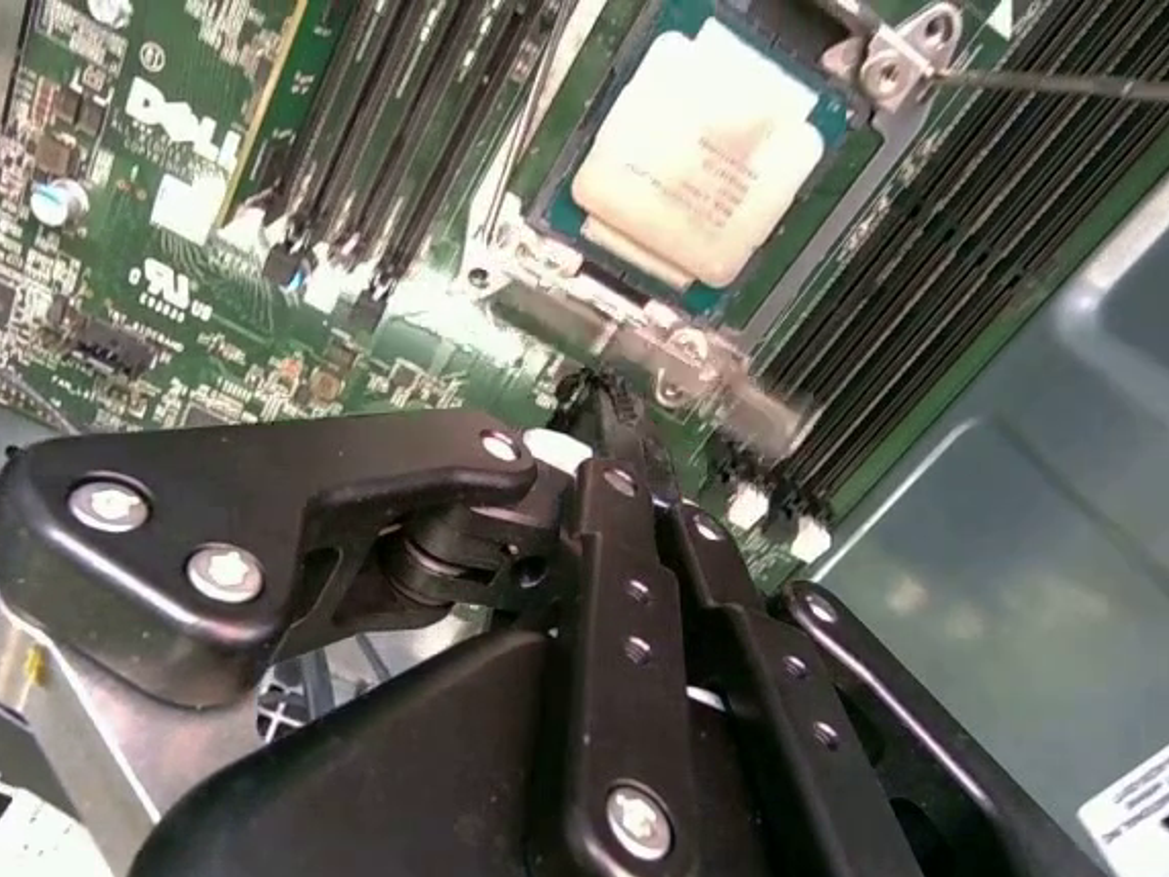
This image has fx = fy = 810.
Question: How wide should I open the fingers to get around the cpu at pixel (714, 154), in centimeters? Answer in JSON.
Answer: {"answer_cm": 4.3}

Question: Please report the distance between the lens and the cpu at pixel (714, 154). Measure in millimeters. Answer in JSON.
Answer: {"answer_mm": 171}

